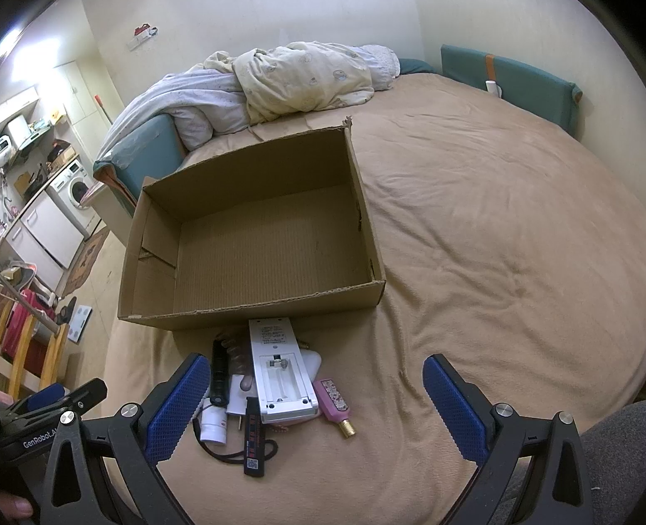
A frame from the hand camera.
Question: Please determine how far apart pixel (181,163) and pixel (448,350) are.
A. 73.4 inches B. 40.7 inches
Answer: B

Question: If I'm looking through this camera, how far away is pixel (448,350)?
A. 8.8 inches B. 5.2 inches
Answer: A

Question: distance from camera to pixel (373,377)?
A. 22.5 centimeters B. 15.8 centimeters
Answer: A

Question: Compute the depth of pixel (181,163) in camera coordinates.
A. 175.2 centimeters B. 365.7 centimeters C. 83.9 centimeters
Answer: C

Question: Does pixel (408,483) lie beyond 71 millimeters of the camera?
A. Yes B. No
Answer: A

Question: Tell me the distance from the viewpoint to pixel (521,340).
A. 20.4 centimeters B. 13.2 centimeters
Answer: A

